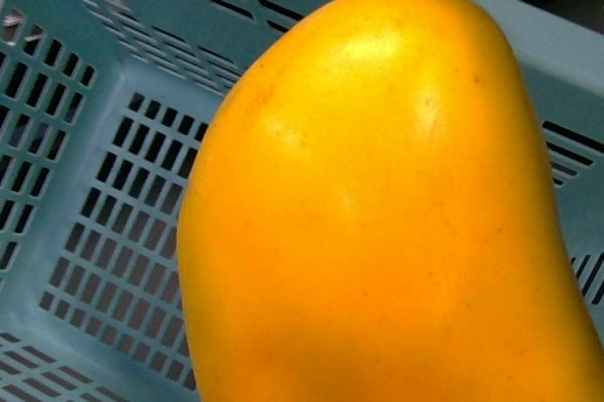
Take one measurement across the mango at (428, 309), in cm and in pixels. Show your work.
Actual size ≈ 5.1 cm
Edge pixels: (196, 379), (570, 267)
Apparent size = √((570 − 196)² + (379 − 267)²) = 390 px
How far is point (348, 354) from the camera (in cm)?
6.2
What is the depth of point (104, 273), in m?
0.38
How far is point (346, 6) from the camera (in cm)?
6.9
